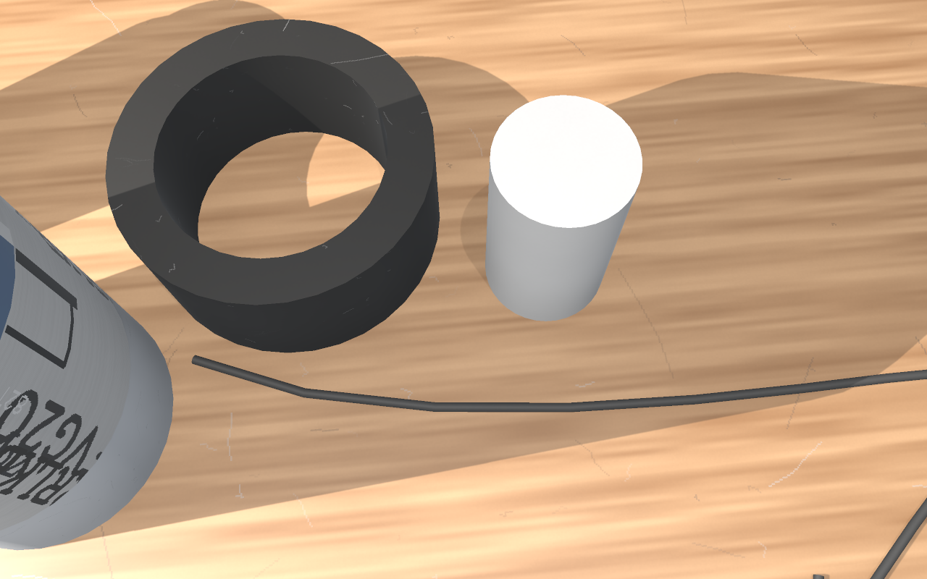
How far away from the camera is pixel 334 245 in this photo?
26.1 cm

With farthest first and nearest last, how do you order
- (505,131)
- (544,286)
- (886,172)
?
(886,172), (544,286), (505,131)

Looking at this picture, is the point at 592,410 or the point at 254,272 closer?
the point at 254,272

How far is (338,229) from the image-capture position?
31.7 centimetres

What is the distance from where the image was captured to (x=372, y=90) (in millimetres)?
282

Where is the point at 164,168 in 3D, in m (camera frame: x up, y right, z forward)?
(0.041, -0.100, 0.283)

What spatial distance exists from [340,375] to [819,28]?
242 millimetres

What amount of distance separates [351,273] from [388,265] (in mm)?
15

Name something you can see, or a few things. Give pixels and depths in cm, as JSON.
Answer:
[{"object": "cylinder", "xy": [557, 203], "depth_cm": 23.4}]

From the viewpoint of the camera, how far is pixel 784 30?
34.9cm

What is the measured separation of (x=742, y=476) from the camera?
11.08 inches

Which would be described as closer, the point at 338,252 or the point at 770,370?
the point at 338,252

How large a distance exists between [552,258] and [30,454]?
0.150m

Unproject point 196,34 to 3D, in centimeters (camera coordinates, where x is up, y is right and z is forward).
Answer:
(10.6, -11.1, 35.0)

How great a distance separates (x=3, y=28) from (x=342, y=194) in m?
0.166

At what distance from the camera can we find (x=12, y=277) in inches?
7.46

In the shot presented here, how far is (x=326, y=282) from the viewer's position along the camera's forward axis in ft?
0.842

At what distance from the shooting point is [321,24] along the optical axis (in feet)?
0.960
